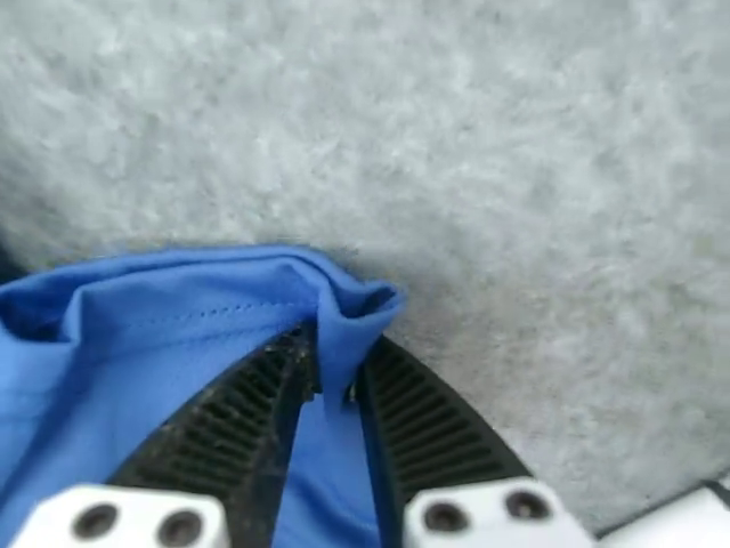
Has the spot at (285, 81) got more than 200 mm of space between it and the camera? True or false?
False

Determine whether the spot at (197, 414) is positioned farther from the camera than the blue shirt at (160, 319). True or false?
False

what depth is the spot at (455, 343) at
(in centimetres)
~12.4 cm

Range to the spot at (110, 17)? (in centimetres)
~9.1 cm

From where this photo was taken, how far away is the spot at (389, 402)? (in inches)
~4.0 in

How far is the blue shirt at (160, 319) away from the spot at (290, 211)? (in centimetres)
~4.0 cm

